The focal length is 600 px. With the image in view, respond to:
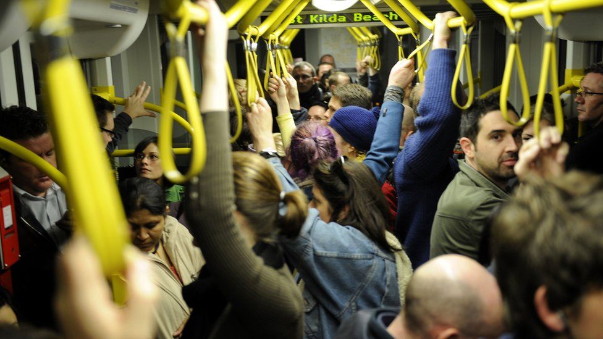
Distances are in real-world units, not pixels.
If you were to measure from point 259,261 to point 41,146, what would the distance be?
4.61 feet

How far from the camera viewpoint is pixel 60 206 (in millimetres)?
2387

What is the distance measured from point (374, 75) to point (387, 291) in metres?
4.14

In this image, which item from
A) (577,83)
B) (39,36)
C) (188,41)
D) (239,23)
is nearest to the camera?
(39,36)

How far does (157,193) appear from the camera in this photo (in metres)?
2.13

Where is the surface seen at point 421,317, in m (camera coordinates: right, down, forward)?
(0.26, 0.32, 1.27)

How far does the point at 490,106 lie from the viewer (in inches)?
80.6

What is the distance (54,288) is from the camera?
76.7 inches

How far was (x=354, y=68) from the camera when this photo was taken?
11453 millimetres

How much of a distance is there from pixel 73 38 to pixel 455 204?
6.03 ft

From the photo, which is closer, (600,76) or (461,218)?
(461,218)

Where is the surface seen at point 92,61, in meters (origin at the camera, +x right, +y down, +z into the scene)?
(-1.42, -0.73, 4.04)

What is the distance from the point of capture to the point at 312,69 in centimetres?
576

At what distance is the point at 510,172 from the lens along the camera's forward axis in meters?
1.97

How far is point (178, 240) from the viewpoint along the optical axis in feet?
7.20

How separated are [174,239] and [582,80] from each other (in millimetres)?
2249

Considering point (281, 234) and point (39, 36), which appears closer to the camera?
point (39, 36)

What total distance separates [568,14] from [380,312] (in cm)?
213

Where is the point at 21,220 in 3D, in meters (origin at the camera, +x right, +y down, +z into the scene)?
(-0.98, 0.18, 2.08)

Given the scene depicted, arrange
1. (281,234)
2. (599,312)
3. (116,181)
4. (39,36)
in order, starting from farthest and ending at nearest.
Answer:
(116,181)
(281,234)
(599,312)
(39,36)

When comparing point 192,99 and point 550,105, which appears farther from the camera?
point 550,105

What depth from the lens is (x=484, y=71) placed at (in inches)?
257

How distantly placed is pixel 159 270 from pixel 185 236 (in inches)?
10.3
